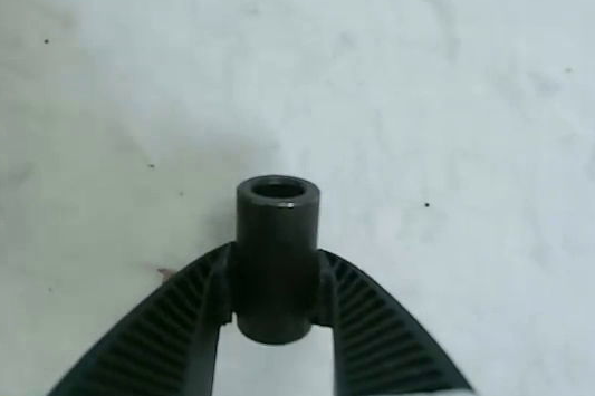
Estimate how far from the lens the dark sleeve at (276, 239) is.

The camera is 11 cm from the dark sleeve at (276, 239).

Can you estimate how wide the dark sleeve at (276, 239) actually is?

It measures about 2 cm.

Okay, and how long is the dark sleeve at (276, 239)?

I make the dark sleeve at (276, 239) about 4 cm.

